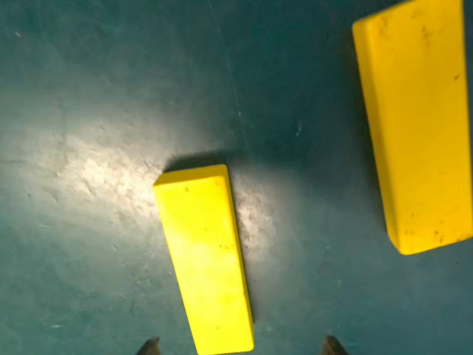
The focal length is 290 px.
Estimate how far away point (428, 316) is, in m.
0.157
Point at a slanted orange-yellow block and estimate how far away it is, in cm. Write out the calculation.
Pixel: (410, 39)
Edges: (406, 1), (420, 252)
Size in the image = √((420 - 406)² + (252 - 1)²) = 251 px
Real size ≈ 8.9 cm
Depth = focal length × real size / size in the image = 290 × 8.9 / 251 = 10.3 cm
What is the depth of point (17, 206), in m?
0.136
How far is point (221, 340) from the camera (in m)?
0.148
